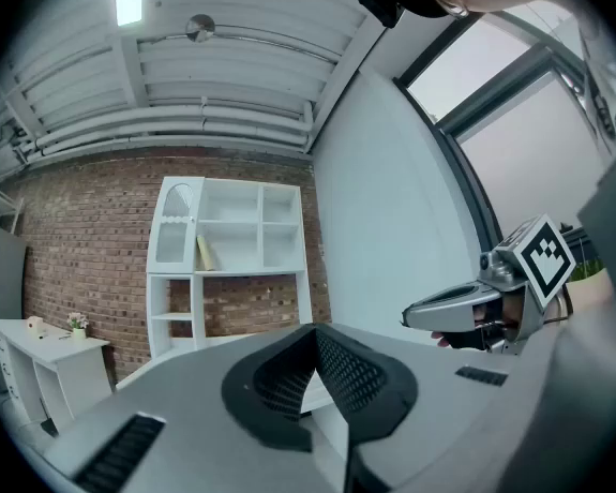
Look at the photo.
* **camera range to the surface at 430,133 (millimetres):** 655
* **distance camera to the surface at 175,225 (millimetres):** 844
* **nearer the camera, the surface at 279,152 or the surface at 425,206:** surface at 425,206
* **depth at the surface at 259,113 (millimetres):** 1124
